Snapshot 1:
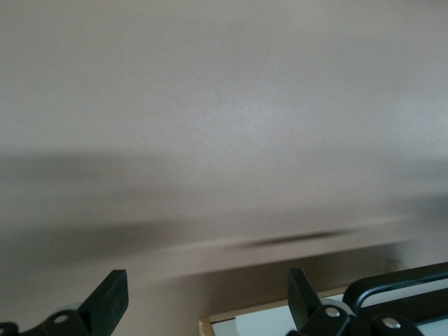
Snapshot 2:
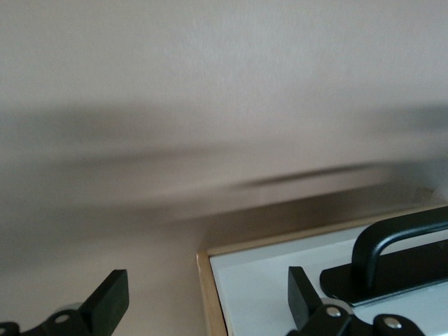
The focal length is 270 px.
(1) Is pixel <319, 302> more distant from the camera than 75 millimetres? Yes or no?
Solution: yes
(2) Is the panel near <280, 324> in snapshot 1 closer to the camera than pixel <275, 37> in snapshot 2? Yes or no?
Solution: no
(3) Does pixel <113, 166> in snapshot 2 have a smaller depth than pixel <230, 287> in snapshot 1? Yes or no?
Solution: yes
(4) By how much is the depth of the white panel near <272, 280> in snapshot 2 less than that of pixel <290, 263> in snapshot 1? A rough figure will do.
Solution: 103 millimetres
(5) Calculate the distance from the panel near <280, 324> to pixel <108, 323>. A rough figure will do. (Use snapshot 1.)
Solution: 267 millimetres
